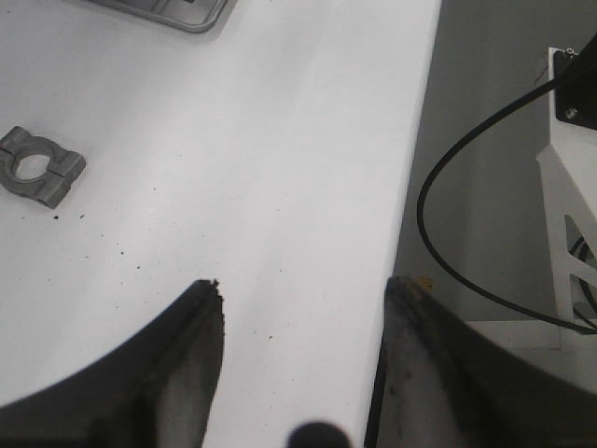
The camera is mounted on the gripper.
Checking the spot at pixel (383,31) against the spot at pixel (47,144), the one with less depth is the spot at pixel (47,144).
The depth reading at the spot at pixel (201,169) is 31.8 cm.
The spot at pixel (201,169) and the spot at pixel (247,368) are 13.6 cm apart.
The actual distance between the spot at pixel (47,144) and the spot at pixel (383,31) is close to 28.6 cm.
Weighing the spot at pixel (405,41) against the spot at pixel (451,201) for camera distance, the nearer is the spot at pixel (405,41).
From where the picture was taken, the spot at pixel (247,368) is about 26.0 cm away.
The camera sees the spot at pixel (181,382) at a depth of 8.9 cm.
